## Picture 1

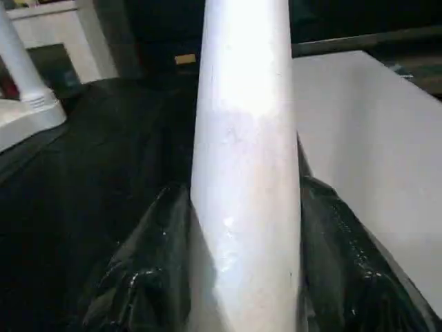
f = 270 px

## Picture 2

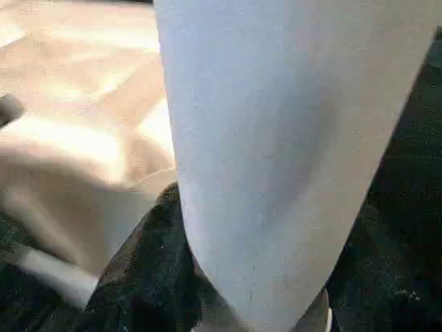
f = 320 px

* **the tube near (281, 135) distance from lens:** 4.8 cm
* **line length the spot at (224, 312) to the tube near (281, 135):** 4.7 cm
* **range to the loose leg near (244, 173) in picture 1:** 8.7 cm
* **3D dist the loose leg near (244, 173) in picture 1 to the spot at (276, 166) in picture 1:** 1.1 cm
